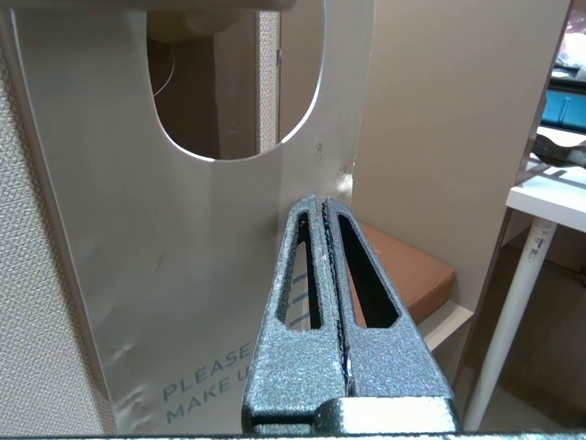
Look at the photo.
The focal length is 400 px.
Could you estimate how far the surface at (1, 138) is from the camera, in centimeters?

10.8

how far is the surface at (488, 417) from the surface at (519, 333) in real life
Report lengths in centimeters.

39.7

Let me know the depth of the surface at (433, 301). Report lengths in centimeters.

80.9

